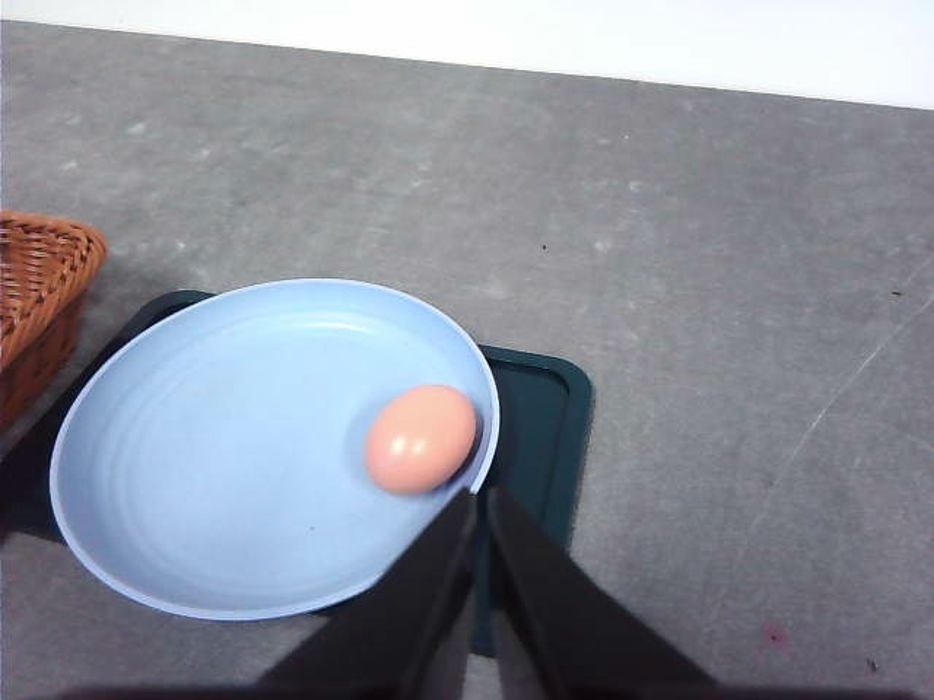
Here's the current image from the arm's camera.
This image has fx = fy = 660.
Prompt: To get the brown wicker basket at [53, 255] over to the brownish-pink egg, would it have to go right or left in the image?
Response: Right.

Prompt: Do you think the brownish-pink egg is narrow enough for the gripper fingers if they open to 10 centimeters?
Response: Yes.

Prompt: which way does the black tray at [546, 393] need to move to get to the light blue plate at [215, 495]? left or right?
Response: Left.

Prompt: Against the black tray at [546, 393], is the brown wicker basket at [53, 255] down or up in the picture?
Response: Up.

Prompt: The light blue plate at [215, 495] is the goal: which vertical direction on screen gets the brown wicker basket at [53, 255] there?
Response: Down.

